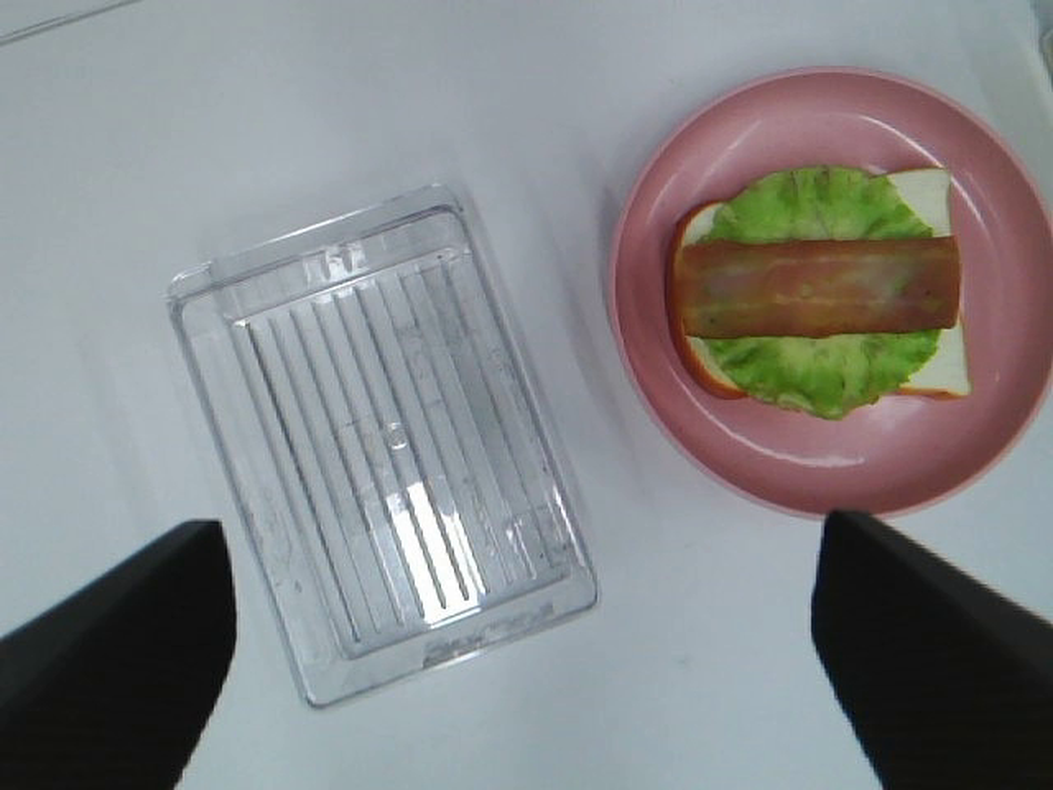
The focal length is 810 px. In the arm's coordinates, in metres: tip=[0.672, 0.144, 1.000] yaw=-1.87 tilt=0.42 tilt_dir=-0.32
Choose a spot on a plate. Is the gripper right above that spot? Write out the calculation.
Plate: at (905, 451)
Going straight down, the gripper lands at: (506, 455)
Error right in the picture ≈ 0.189 m
Error up in the picture ≈ 0.005 m
Picture right, in the arm's axes = (cos(yaw), sin(yaw)) = (cos(-1.87), sin(-1.87)) = (-0.295, -0.956)
Picture up, in the arm's axes = (-sin(yaw), cos(yaw)) = (0.956, -0.295)
Move = error right × picture right + error up × picture up = 0.189 × (-0.295, -0.956) + 0.005 × (0.956, -0.295) = (-0.051, -0.182) m
New position = tip + move = (0.672, 0.144) + (-0.051, -0.182) = (0.621, -0.038) m
Length of the move = √((-0.051)² + (-0.182)²) = 0.189 m
Lined up (within 0.02 m)? 0.189 ≥ 0.02, so no
